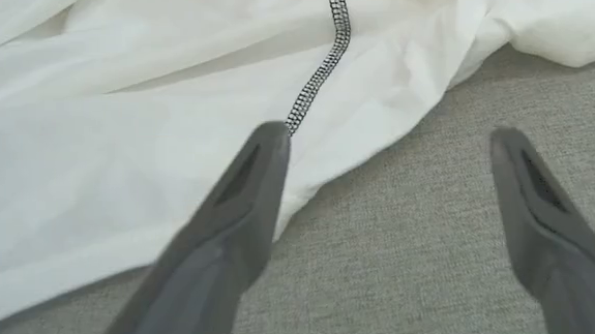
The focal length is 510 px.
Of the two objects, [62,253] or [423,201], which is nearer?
[423,201]

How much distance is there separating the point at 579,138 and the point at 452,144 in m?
0.05

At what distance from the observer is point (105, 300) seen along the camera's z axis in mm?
199

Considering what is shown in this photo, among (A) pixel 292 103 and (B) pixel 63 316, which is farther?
(A) pixel 292 103

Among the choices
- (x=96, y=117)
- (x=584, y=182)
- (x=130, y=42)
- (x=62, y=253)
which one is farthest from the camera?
(x=130, y=42)

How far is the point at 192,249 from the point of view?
0.08 m

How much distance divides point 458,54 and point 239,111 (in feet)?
0.34

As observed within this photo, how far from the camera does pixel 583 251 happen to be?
0.07 m

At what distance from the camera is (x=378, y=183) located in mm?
192

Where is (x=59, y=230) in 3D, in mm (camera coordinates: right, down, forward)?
(-95, 25, 227)

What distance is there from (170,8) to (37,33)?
0.09 metres

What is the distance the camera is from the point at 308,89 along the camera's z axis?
23.6cm

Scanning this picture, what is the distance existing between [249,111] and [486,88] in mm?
106

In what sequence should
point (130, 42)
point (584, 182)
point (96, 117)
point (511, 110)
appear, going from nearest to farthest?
point (584, 182), point (511, 110), point (96, 117), point (130, 42)

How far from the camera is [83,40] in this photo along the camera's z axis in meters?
0.30

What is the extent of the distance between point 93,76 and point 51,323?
0.13 m

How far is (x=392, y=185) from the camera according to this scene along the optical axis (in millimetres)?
189

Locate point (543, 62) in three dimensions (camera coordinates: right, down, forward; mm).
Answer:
(106, -44, 205)

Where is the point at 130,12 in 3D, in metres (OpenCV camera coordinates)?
(-0.098, -0.091, 0.307)

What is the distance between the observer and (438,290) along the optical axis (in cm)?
16.2

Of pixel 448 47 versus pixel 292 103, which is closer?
pixel 448 47

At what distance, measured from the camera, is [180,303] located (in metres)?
0.07

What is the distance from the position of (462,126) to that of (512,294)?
0.07m
